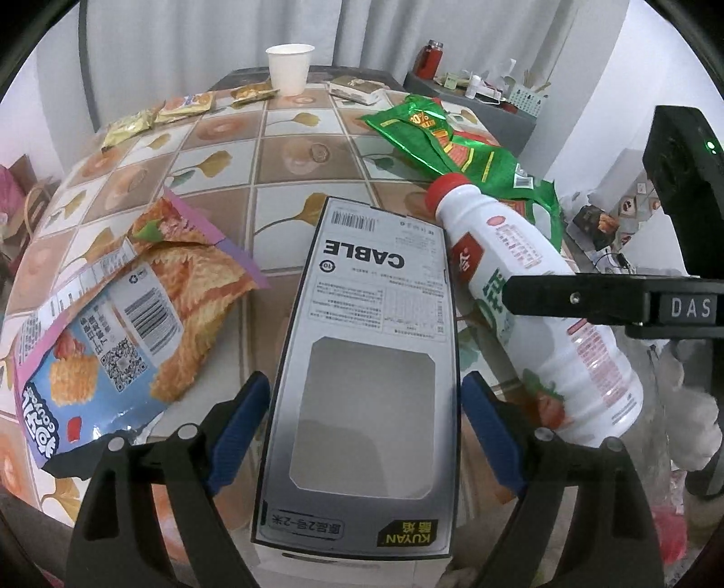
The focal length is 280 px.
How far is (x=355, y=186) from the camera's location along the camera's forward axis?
235mm

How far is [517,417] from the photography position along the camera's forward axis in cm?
7.7

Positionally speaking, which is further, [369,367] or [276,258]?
[276,258]

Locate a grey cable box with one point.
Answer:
(362, 362)

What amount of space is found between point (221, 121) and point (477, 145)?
1.116 ft

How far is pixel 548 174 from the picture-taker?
1051 millimetres

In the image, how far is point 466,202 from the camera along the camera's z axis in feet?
0.56

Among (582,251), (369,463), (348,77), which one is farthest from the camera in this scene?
(582,251)

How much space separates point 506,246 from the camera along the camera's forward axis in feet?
0.46

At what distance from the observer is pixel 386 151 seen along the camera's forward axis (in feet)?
0.92

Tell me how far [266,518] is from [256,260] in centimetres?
15.3

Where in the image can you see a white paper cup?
(290, 68)

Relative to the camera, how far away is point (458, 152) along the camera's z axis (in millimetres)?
282

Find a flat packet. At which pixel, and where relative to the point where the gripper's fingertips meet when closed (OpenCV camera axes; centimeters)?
(358, 88), offset (-0.5, -37.5, 20.6)

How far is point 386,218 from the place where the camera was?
0.17 m

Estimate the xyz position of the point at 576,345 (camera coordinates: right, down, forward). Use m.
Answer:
(0.105, 0.019, 0.106)

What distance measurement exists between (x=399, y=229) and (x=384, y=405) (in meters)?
0.11

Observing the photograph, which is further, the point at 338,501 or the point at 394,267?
the point at 394,267

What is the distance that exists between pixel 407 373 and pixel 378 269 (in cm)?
5.9

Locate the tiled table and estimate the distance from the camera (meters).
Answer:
[290,158], 0.246 meters

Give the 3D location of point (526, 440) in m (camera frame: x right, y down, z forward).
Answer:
(0.050, 0.040, 0.066)
